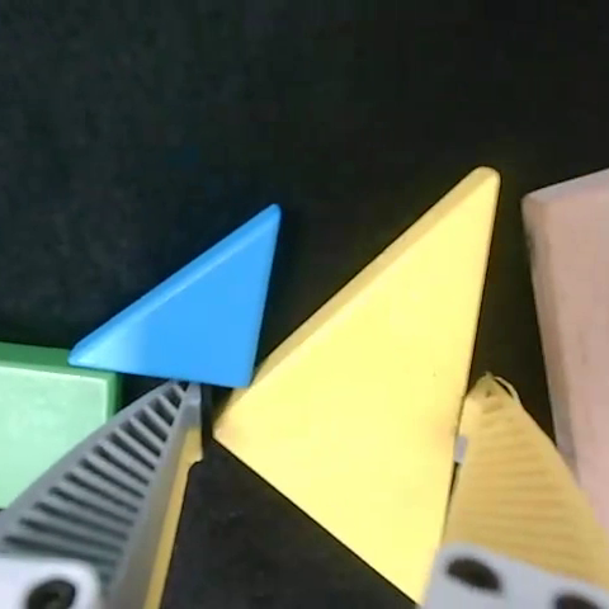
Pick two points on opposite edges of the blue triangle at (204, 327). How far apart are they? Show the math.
Physical span ≈ 2.4 cm
Opposite edges: (168, 276), (246, 385)
Span in the image = √((246 - 168)² + (385 - 276)²) = 134 px
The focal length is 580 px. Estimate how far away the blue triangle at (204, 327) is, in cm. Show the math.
Distance from the camera = focal length × physical span / span in the image = 580 × 2.4 / 134 = 10.4 cm
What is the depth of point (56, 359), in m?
0.105
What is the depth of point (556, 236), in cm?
9.2
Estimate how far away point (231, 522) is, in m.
0.124
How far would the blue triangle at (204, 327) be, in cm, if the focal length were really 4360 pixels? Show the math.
Distance from the camera = focal length × physical span / span in the image = 4360 × 2.4 / 134 = 78.1 cm
